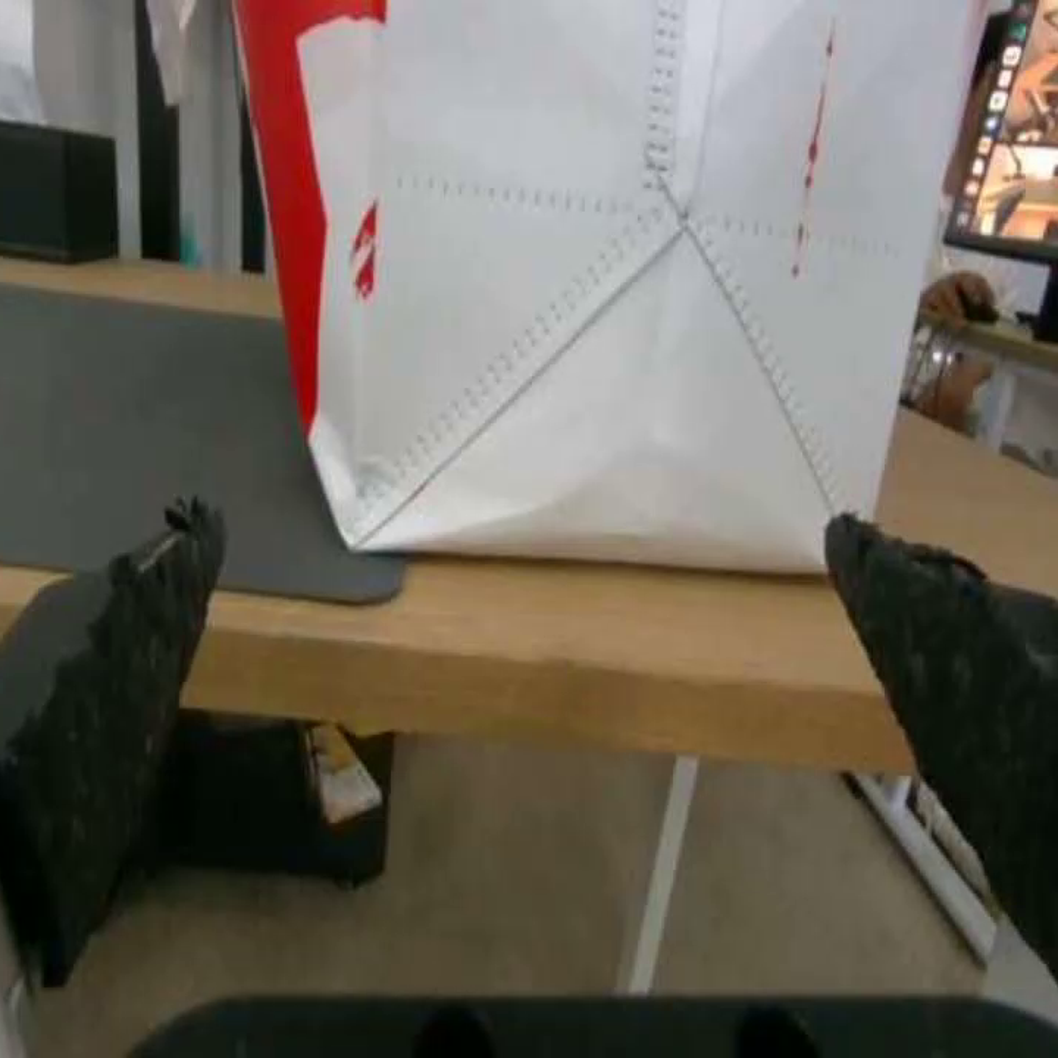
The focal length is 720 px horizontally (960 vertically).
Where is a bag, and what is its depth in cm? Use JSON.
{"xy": [601, 244], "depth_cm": 22.5}
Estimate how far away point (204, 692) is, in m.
0.209
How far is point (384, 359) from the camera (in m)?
0.231
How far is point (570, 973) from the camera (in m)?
1.144
